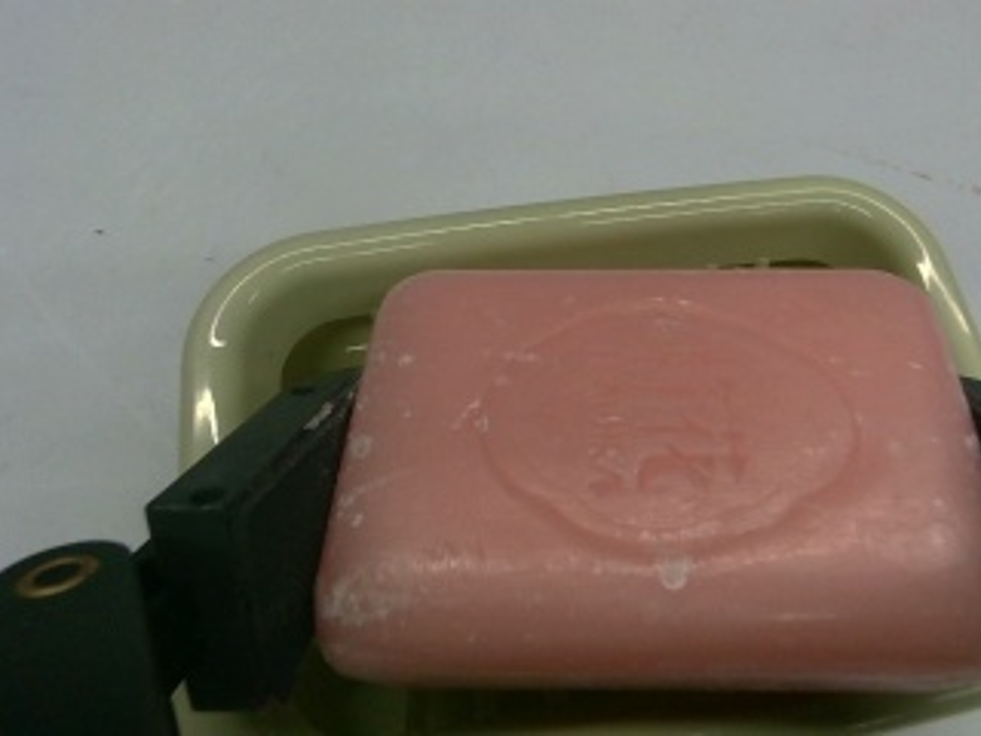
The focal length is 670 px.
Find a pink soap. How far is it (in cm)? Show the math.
Position in the image: (669, 498)
Edge pixels: (672, 271), (672, 685)
Size in the image = 685 − 271 = 414 px
Physical size ≈ 4.4 cm
Depth = focal length × physical size / size in the image = 670 × 4.4 / 414 = 7.1 cm
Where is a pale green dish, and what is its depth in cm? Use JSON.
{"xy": [280, 323], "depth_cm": 10.4}
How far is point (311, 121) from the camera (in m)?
0.152
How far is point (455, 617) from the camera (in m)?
0.063
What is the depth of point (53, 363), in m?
0.126
